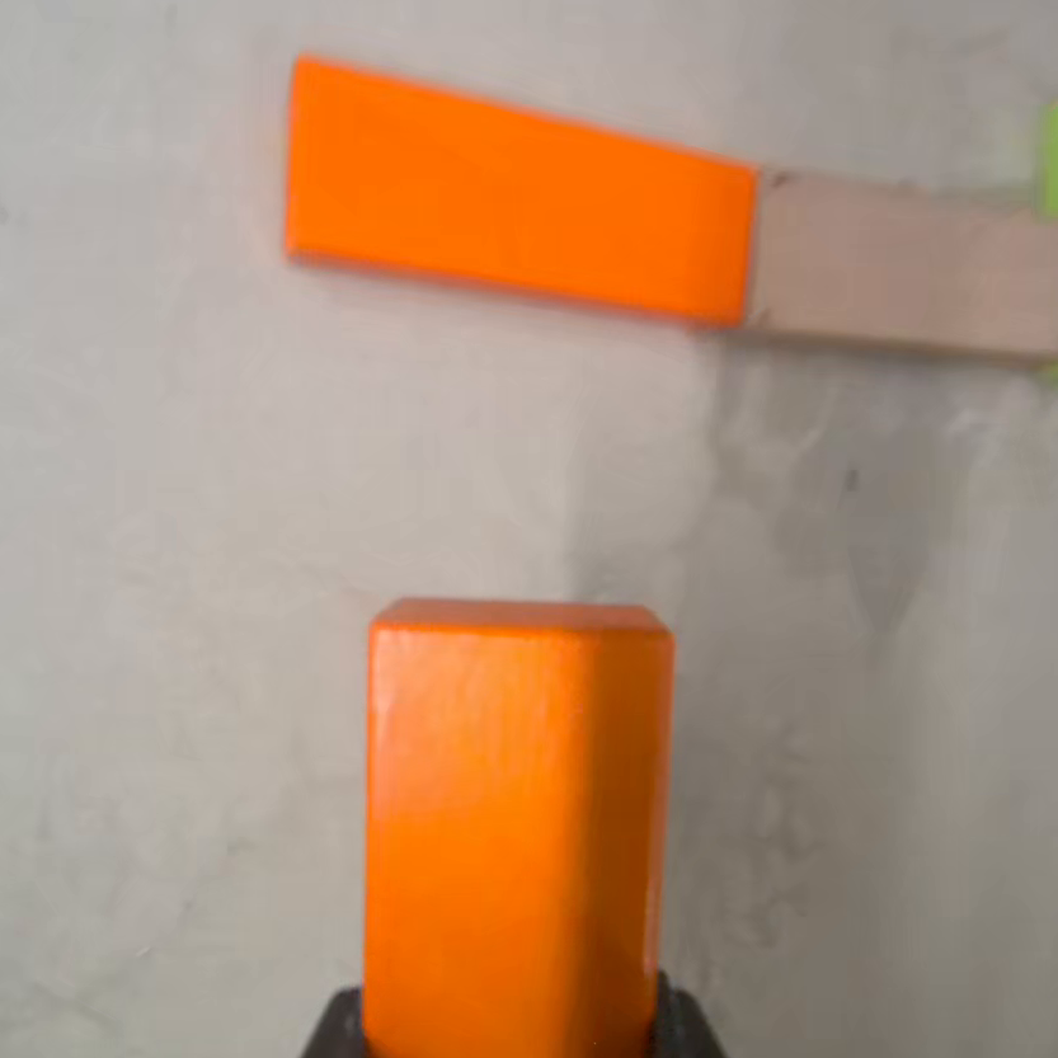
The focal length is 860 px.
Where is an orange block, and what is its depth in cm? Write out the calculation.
Pixel: (517, 695)
Endpoints: (364, 969), (655, 976)
Size in pixels = √((655 − 364)² + (976 − 969)²) = 291 px
True size ≈ 2.9 cm
Depth = focal length × true size / size in pixels = 860 × 2.9 / 291 = 8.6 cm
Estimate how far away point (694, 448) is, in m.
0.192
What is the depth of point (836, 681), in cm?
21.2
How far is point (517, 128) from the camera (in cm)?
15.6
